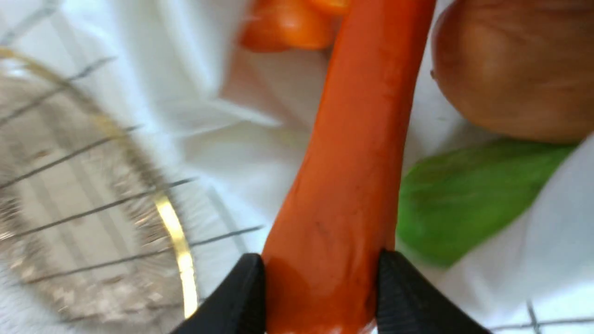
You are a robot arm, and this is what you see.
Operator: Measured from the camera, is the pumpkin seen at (287, 23) farther than the spot at (270, 261)?
Robot: Yes
Operator: Give me the direct distance from the spot at (324, 114) to the pumpkin seen at (287, 23). Answer in metres. Answer in a sentence.
Robot: Measured point to point, the spot at (324, 114) and the pumpkin seen at (287, 23) are 0.057 metres apart.
Operator: The spot at (324, 114) or the spot at (47, 227): which one is farther away from the camera? Answer in a sentence.
Robot: Between the spot at (324, 114) and the spot at (47, 227), the greater distance from the camera belongs to the spot at (47, 227).
